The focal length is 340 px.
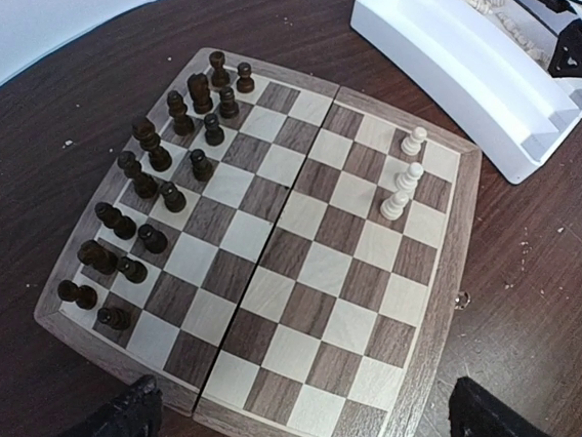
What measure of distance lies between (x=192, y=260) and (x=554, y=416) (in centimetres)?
34.0

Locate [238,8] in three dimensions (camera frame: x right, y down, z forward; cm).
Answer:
(-6.7, -25.9, 37.1)

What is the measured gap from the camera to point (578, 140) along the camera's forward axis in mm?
331

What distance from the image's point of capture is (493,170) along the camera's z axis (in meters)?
0.30

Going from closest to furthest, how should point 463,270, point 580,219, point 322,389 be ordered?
1. point 322,389
2. point 463,270
3. point 580,219

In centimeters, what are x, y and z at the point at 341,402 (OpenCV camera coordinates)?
(3.2, 11.8, 19.8)

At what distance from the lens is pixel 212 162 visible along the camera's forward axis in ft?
0.84

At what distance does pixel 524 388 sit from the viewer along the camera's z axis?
0.731ft

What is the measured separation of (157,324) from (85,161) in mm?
176

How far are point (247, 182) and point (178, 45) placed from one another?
0.693ft

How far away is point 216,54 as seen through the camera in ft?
0.87

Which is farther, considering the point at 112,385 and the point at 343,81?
the point at 343,81

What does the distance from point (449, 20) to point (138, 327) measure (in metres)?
0.50

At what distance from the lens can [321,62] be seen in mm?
338

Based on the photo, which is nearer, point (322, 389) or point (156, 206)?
point (322, 389)

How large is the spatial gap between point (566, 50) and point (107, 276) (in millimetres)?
550

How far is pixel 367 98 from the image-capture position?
0.946 ft

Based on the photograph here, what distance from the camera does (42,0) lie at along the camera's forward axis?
0.977 feet

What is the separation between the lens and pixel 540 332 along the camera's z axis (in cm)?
24.1

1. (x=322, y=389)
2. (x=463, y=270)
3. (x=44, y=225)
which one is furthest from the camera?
(x=44, y=225)

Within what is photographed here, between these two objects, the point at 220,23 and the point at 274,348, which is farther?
the point at 220,23

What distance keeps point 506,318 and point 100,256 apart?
31.6 cm

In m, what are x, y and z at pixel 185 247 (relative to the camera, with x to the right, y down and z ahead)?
(-0.073, 0.020, 0.232)
